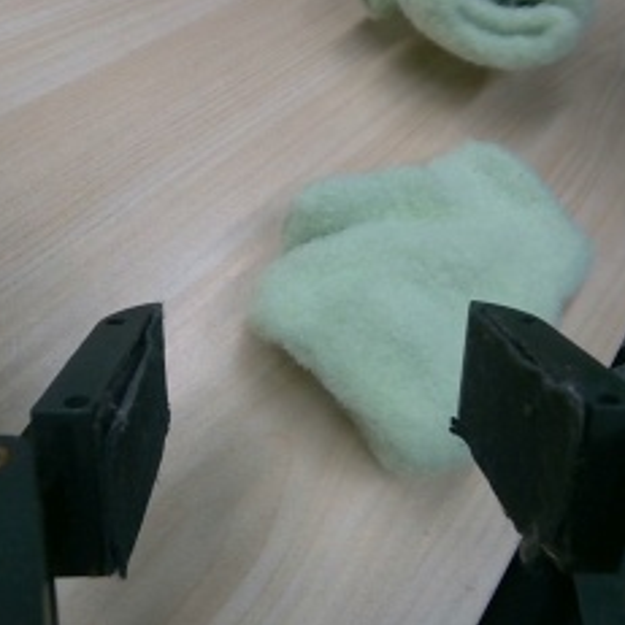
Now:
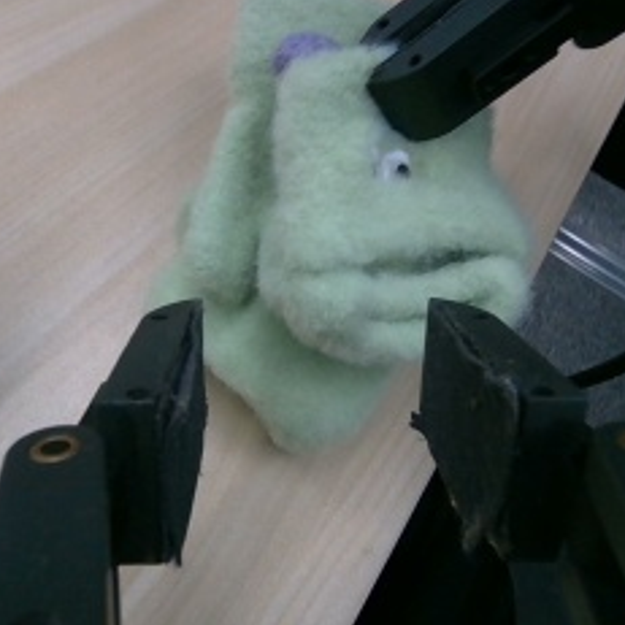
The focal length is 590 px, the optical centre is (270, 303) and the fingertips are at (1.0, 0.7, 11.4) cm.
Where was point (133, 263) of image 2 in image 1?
[231, 258]
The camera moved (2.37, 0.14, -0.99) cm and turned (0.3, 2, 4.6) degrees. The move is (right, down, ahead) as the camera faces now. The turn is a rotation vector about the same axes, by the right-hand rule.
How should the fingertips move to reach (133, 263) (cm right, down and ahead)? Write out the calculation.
Match in image 1: (231, 258)
Lens distortion: small
With the camera's turn undone = (231, 258) rotated by (-0.3, -2, -4.6) degrees = (207, 265)
Parallax in x = 207 - 133 = 74 px
Pixels from centre = 207 - 270 = -63 px
Depth = (focal length * move right - pixels from centre * move ahead) / parallax = (590 * 2.37 - (-63) * (-0.99)) / 74 = (1398.3 - 62.37) / 74 = 1335.93 / 74 = 18.1 cm
Right of the camera = (x - centre x) * depth / focal length = (133 - 270) * 18.1 / 590 = -4.2 cm
Down from the camera = (y - centre y) * depth / focal length = (263 - 303) * 18.1 / 590 = -1.2 cm
Offset = (right, down, depth) - fingertips = (-4.2, -1.2, 18.1) - (1.0, 0.7, 11.4) = (-5.2, -1.9, 6.7) cm
Would closing now pinch that exact spot? no
